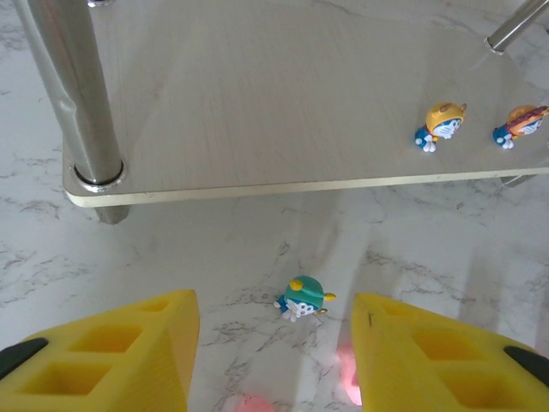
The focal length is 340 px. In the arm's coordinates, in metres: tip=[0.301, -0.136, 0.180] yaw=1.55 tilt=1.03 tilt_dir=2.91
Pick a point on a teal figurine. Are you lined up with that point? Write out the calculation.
Teal figurine: pixel (304, 298)
Where the gripper would land, going straight down: (201, 349)
Error right in the image ≈ 0.063 m
Error up in the image ≈ 0.032 m
Image right, in the arm's axes = (cos(yaw), sin(yaw)) = (cos(1.55), sin(1.55)) = (0.021, 1.000)
Image up, in the arm's axes = (-sin(yaw), cos(yaw)) = (-1.000, 0.021)
Move = error right × image right + error up × image up = 0.063 × (0.021, 1.000) + 0.032 × (-1.000, 0.021) = (-0.031, 0.064) m
Target = tip + move = (0.301, -0.136) + (-0.031, 0.064) = (0.270, -0.072) m
Distance to move = √((-0.031)² + 0.064²) = 0.071 m
Lined up (within 0.02 m)? 0.071 ≥ 0.02, so no
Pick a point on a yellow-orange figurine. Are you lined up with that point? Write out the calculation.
Yellow-orange figurine: pixel (442, 123)
Where the gripper would land, going straight down: (201, 349)
Error right in the image ≈ 0.164 m
Error up in the image ≈ 0.168 m
Image right, in the arm's axes = (cos(yaw), sin(yaw)) = (cos(1.55), sin(1.55)) = (0.021, 1.000)
Image up, in the arm's axes = (-sin(yaw), cos(yaw)) = (-1.000, 0.021)
Move = error right × image right + error up × image up = 0.164 × (0.021, 1.000) + 0.168 × (-1.000, 0.021) = (-0.165, 0.168) m
Target = tip + move = (0.301, -0.136) + (-0.165, 0.168) = (0.136, 0.032) m
Distance to move = √((-0.165)² + 0.168²) = 0.235 m
Lined up (within 0.02 m)? 0.235 ≥ 0.02, so no
